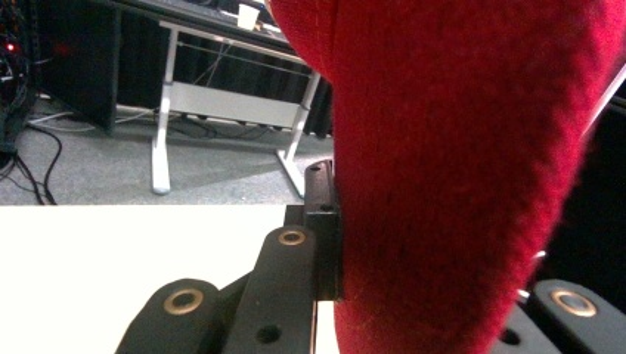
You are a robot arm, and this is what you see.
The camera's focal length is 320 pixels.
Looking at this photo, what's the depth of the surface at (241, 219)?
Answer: Approximately 0.520m.
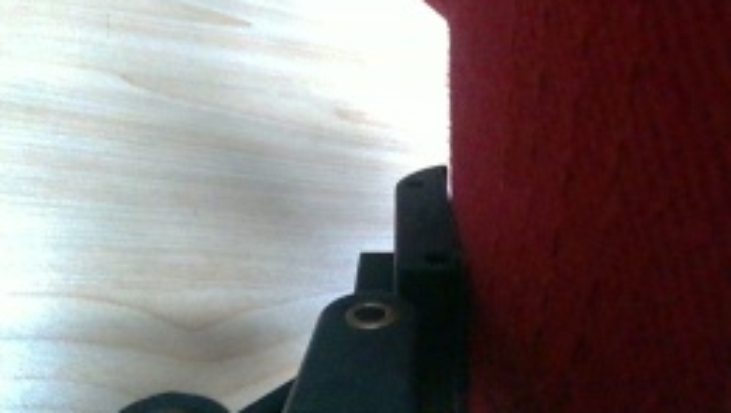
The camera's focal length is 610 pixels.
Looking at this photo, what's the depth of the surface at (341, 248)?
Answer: Approximately 0.237m.
